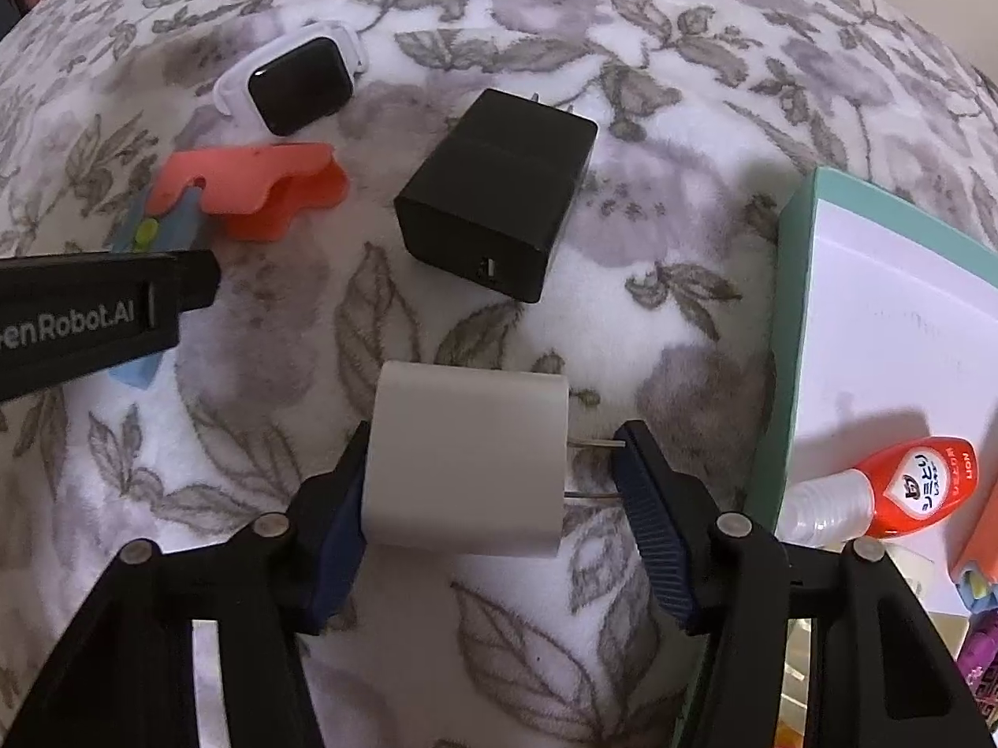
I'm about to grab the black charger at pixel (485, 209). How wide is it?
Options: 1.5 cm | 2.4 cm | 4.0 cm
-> 4.0 cm
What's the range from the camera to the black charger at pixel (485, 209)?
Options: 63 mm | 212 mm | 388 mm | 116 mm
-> 116 mm
